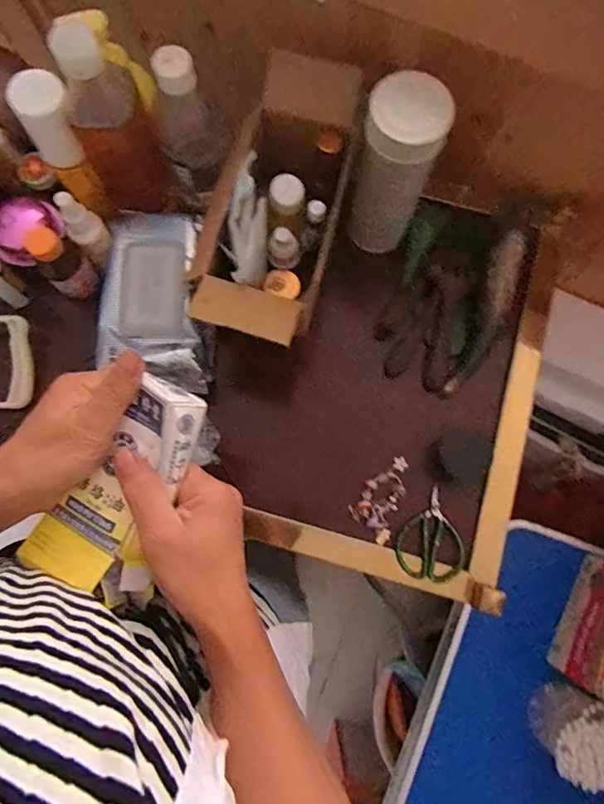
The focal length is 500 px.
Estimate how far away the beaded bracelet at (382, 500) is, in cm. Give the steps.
Edges: (403, 456), (374, 541)
True size ≈ 9.2 cm
Size in pixels = √((403 - 374)² + (541 - 456)²) = 90 px
Distance = focal length × true size / size in pixels = 500 × 9.2 / 90 = 51.1 cm
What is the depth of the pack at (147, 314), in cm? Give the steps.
Edges: (182, 214), (178, 385)
True size ≈ 17.2 cm
Size in pixels = √((182 - 178)² + (385 - 214)²) = 171 px
Distance = focal length × true size / size in pixels = 500 × 17.2 / 171 = 50.3 cm
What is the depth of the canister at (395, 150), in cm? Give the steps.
Edges: (430, 74), (357, 246)
True size ≈ 17.8 cm
Size in pixels = √((430 - 357)² + (246 - 74)²) = 187 px
Distance = focal length × true size / size in pixels = 500 × 17.8 / 187 = 47.6 cm
